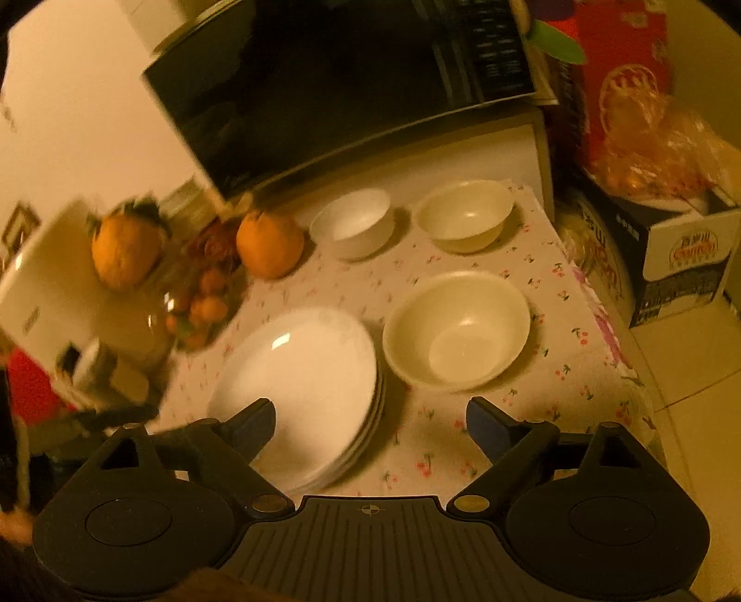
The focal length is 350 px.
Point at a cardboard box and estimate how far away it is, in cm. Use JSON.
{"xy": [662, 262], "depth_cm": 39.9}
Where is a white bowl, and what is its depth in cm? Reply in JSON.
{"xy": [461, 327], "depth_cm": 30.2}
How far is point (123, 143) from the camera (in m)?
0.428
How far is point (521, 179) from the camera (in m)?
0.454
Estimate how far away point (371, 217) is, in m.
0.448
